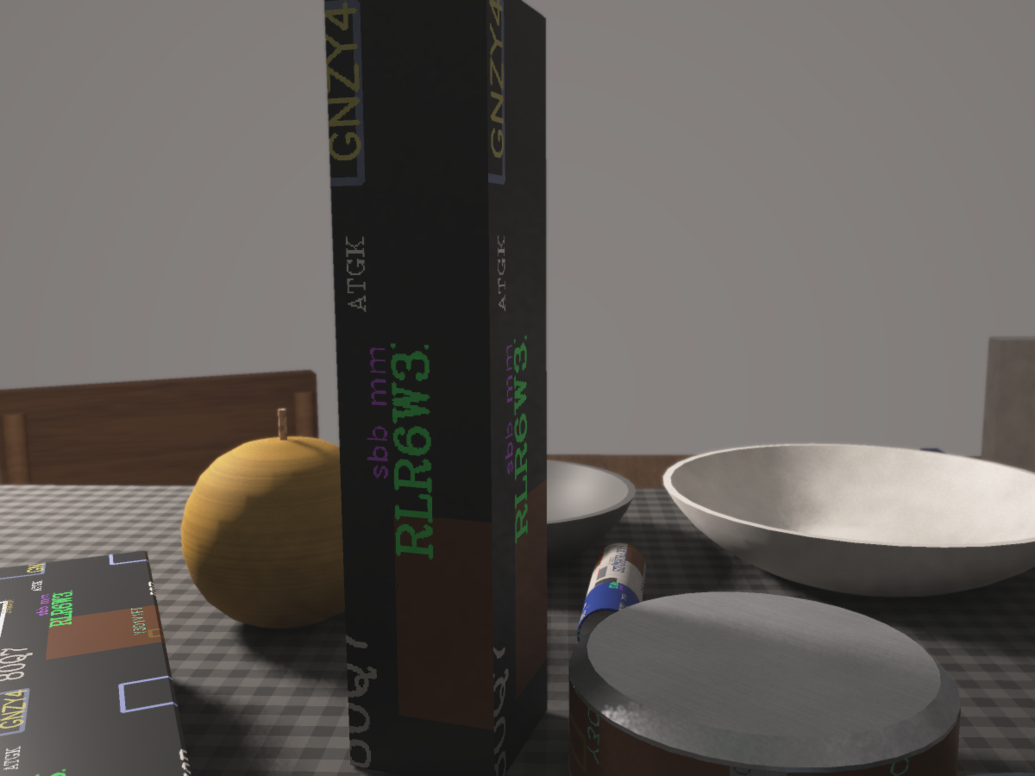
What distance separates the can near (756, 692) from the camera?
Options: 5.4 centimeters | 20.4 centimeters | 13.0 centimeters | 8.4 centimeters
20.4 centimeters
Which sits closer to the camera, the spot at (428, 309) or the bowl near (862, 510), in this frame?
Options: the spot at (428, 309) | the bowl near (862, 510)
the spot at (428, 309)
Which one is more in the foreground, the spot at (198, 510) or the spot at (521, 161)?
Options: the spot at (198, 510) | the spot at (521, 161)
the spot at (521, 161)
